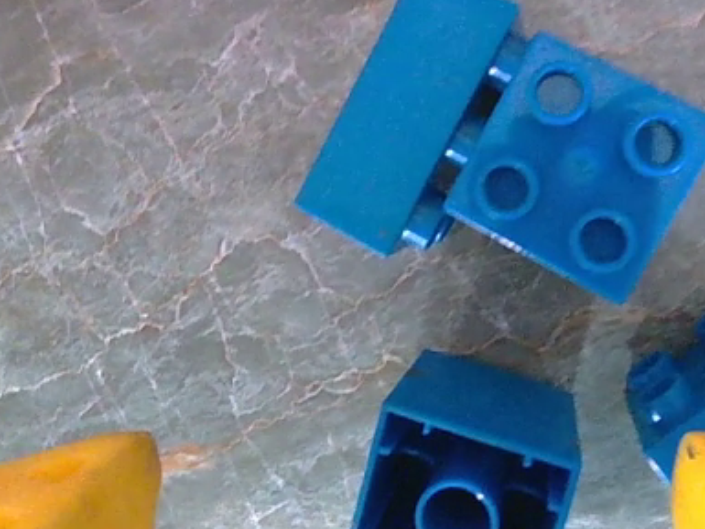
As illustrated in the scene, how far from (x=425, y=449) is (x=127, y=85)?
0.346 ft

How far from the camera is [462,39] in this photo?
115mm

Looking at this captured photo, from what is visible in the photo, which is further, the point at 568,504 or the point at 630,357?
the point at 630,357

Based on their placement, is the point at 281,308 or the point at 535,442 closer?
the point at 535,442

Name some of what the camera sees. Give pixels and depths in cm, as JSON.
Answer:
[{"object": "upturned blue brick", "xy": [462, 489], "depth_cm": 12.8}]

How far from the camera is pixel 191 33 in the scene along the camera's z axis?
0.529 feet

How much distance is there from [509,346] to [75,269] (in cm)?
10.3

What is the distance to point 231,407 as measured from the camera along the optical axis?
0.169m

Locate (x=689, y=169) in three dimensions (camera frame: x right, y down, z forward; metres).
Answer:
(0.049, -0.014, 0.100)

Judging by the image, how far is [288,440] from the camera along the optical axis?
16.6 centimetres

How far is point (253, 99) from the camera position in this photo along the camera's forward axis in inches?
6.25

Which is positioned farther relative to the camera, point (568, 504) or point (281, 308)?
point (281, 308)

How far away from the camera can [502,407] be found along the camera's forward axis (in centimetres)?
12.9

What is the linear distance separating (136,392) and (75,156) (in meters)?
0.057

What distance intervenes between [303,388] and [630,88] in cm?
9.7

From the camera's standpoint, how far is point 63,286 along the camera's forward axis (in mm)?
177

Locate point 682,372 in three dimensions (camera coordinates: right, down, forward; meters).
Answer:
(0.058, 0.019, 0.124)

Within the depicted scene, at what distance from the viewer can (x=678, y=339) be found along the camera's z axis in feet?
0.460
